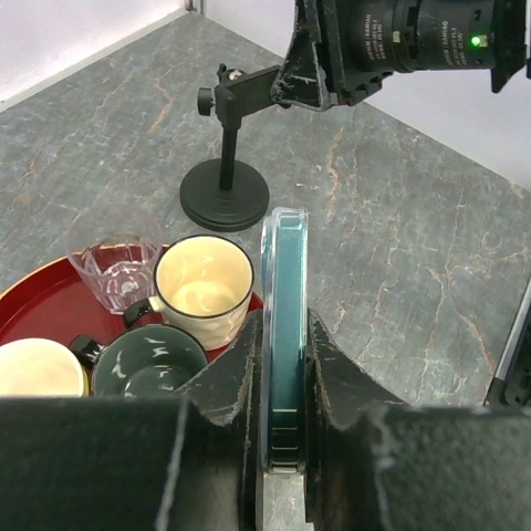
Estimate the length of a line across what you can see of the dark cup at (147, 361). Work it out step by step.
True size ≈ 8.5 cm
Edge pixels: (92, 370), (205, 352)
Size in the image = √((205 - 92)² + (370 - 352)²) = 114 px
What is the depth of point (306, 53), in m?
0.342
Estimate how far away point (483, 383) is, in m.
0.479
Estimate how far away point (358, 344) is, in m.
0.479
